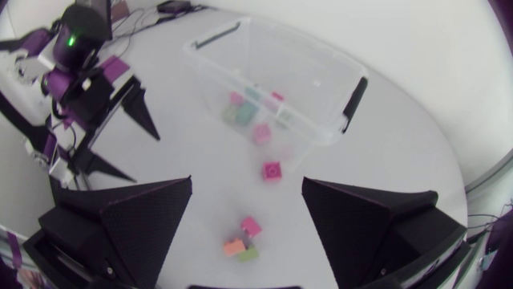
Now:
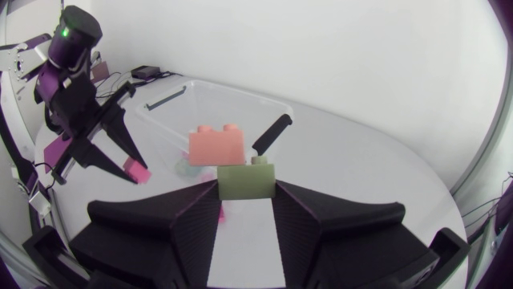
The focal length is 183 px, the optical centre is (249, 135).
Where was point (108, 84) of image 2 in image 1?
[130, 23]
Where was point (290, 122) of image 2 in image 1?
[366, 87]
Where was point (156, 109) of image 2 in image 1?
[206, 47]
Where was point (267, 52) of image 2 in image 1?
out of view
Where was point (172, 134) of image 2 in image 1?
[243, 84]
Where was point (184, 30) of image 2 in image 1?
out of view
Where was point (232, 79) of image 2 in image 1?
[275, 17]
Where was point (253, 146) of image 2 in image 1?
[344, 113]
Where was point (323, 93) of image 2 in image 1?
[373, 51]
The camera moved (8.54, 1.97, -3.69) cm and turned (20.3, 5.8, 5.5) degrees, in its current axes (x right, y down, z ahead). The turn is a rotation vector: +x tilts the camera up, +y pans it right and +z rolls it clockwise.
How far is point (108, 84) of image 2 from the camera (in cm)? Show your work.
Match in image 1: (130, 23)
Lens distortion: too large to triangulate
Depth by eye: about 102.0 cm
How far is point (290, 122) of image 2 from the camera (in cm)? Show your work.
Match in image 1: (366, 87)
Lens distortion: too large to triangulate
Depth by eye: about 30.8 cm
